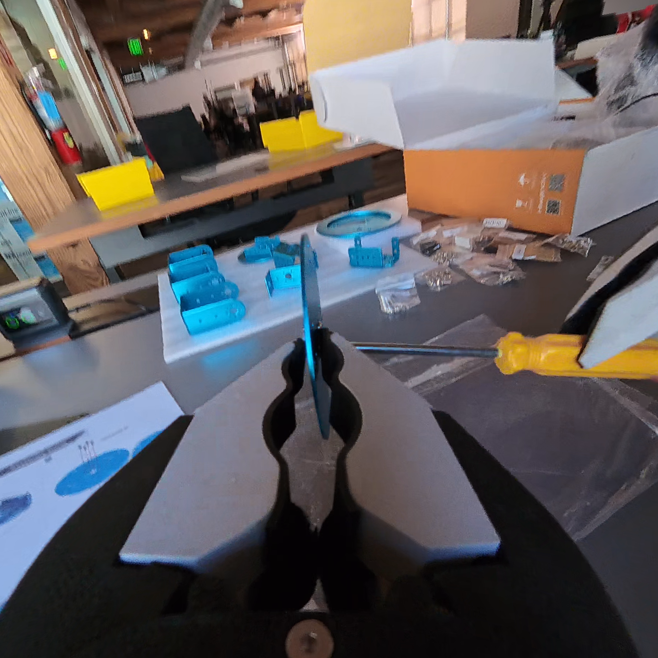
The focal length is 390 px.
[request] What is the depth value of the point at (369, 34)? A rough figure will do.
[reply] approx. 125cm
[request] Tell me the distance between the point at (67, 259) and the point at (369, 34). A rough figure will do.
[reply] approx. 202cm
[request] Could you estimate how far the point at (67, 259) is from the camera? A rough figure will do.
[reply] approx. 231cm
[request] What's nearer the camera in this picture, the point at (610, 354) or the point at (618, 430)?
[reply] the point at (610, 354)
